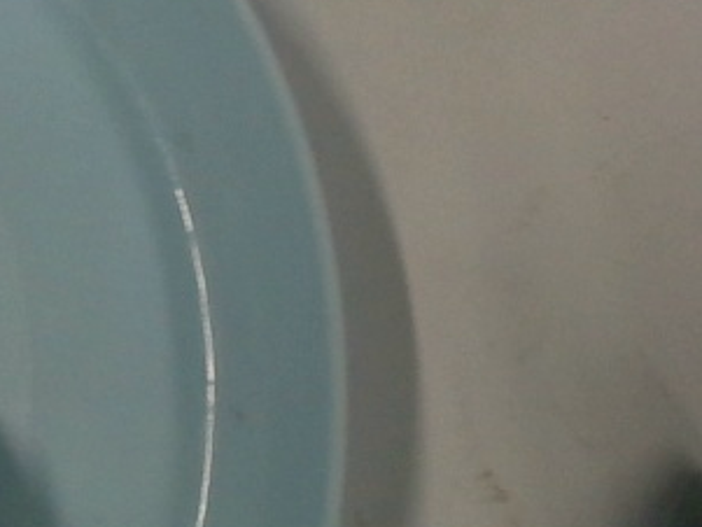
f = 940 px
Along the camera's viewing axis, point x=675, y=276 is 11.9 centimetres out.
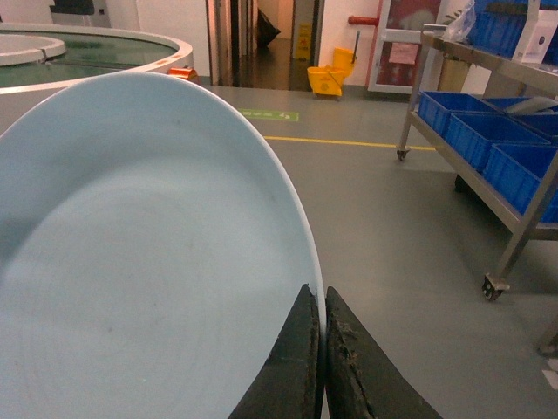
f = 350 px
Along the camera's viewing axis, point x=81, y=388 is 12.9 centimetres out.
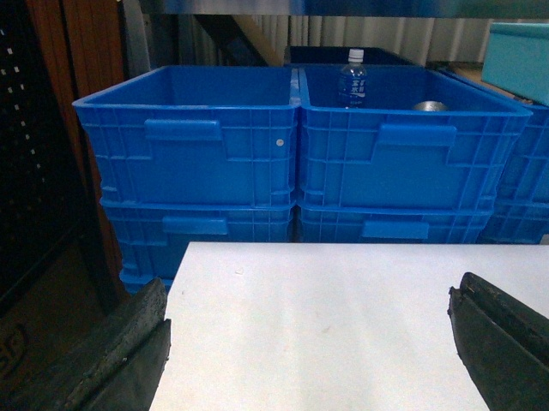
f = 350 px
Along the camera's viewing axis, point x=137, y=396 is 8.6 centimetres out.
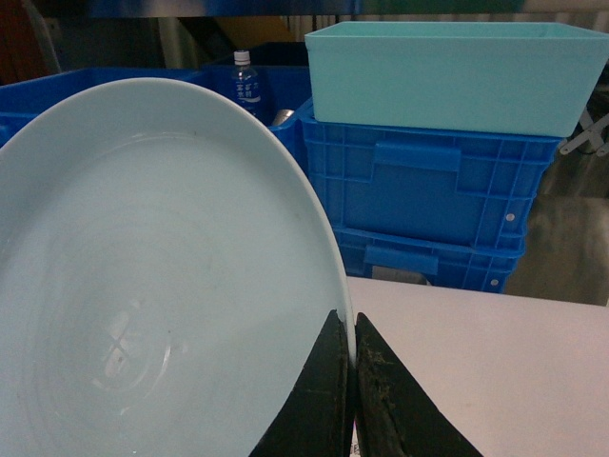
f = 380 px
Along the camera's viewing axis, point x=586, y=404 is 38.7 centimetres out.
